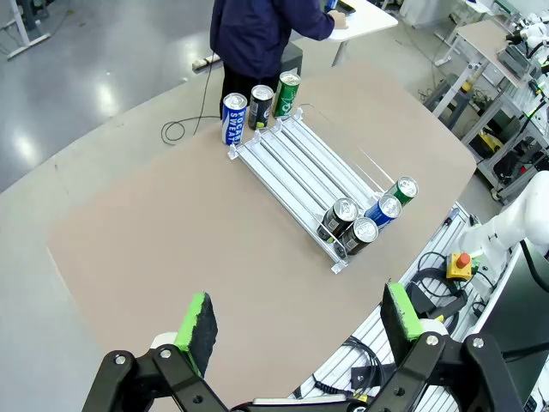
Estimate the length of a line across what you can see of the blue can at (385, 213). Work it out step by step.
Real size ≈ 4.6 cm
Edges: (376, 203), (392, 220)
Size in pixels = √((392 − 376)² + (220 − 203)²) = 23 px
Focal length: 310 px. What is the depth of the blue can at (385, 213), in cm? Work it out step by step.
Distance from the camera = focal length × real size / size in pixels = 310 × 4.6 / 23 = 62.0 cm
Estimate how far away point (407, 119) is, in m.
0.935
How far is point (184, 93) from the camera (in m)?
1.984
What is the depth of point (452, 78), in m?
2.242
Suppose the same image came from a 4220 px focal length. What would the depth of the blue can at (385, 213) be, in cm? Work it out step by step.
Distance from the camera = focal length × real size / size in pixels = 4220 × 4.6 / 23 = 844.0 cm
